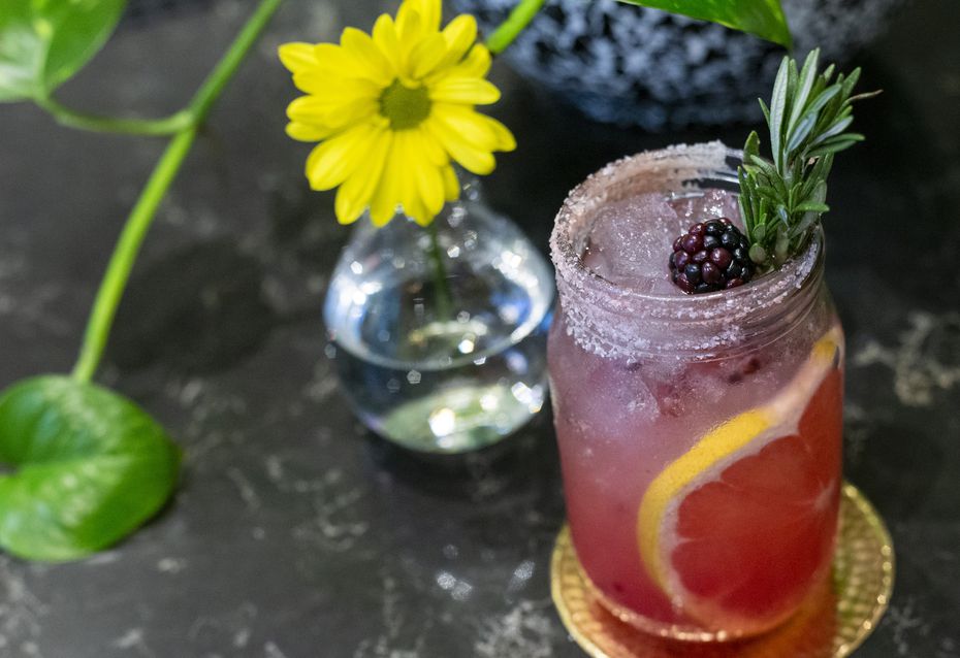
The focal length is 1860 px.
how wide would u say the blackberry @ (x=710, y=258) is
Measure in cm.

roughly 2.2 cm

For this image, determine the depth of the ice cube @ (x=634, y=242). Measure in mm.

roughly 517 mm

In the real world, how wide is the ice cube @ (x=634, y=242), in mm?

roughly 28 mm

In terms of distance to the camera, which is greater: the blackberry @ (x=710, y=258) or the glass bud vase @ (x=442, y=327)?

the glass bud vase

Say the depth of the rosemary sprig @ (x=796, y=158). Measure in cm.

roughly 48.6 cm

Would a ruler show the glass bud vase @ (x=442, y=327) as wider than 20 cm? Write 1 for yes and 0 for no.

0

